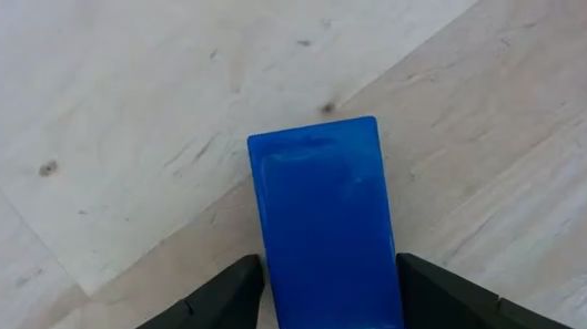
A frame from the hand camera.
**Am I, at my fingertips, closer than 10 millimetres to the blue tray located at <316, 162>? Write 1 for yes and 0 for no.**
0

